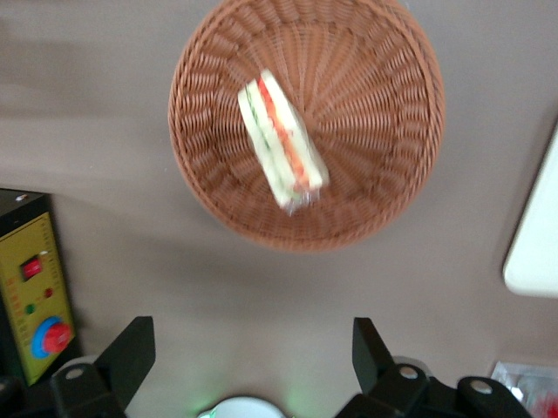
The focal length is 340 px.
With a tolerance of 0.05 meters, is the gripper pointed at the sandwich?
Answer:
No.
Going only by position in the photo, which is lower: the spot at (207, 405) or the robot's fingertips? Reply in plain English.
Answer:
In the photo, the spot at (207, 405) appears lower than the robot's fingertips.
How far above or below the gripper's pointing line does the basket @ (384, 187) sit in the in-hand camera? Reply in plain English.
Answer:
Jog 0.042 meters up.
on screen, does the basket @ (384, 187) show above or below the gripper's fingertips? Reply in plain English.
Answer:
The basket @ (384, 187) appears above the gripper's fingertips in the picture.
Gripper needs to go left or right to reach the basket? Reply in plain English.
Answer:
I'm going with right.
